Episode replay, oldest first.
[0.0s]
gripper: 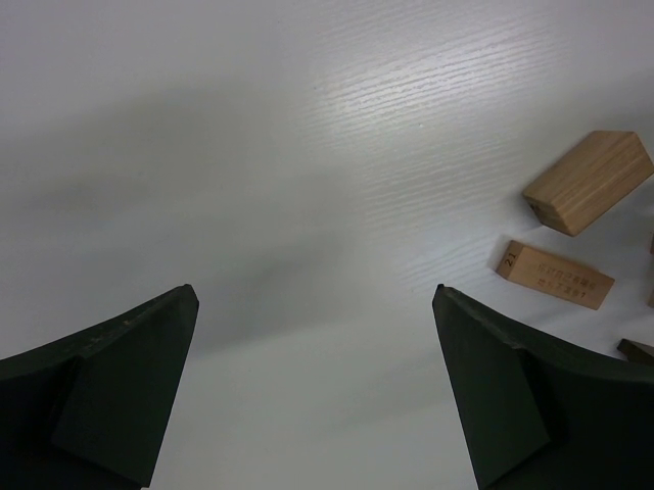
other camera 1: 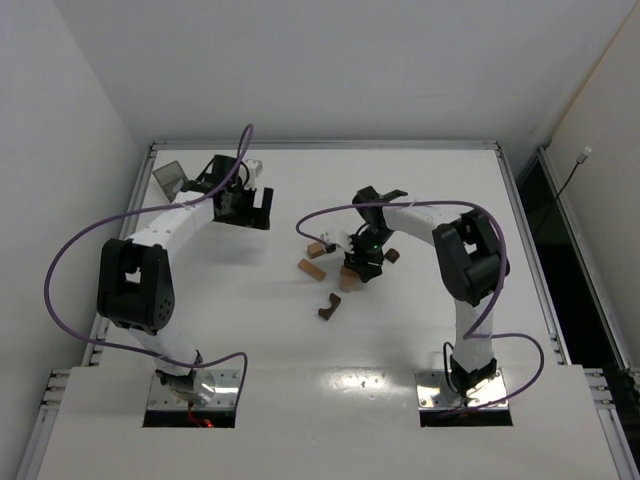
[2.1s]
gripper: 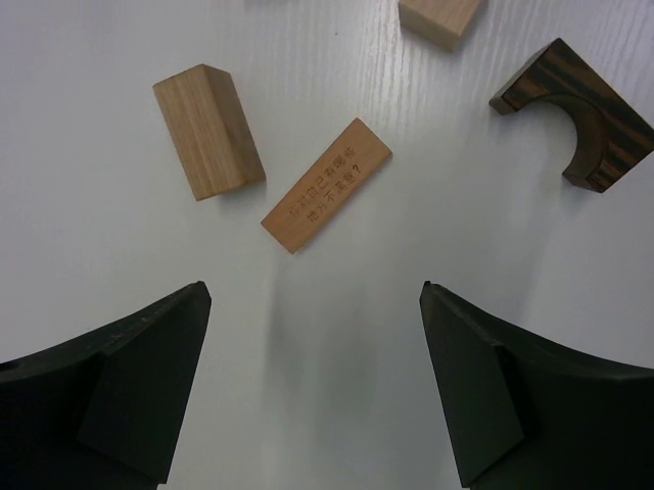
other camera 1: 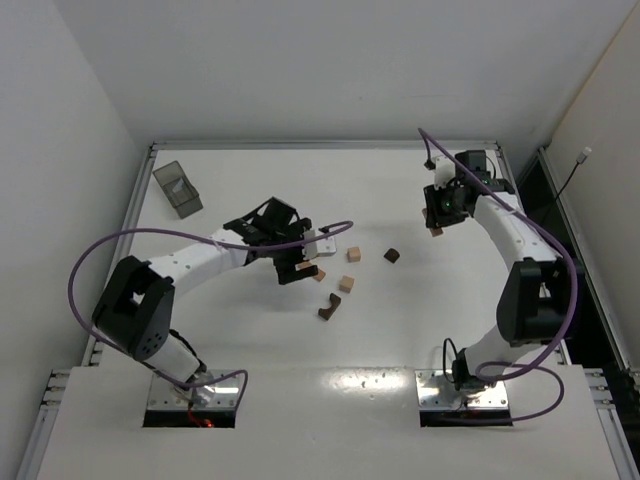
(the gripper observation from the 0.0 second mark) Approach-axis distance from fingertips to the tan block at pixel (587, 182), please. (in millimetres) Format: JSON {"result_mm": 88}
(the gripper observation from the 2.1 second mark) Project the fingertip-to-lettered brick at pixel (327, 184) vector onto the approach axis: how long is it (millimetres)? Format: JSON {"result_mm": 72}
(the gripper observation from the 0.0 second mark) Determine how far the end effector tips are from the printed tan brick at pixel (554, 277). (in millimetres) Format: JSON {"result_mm": 186}
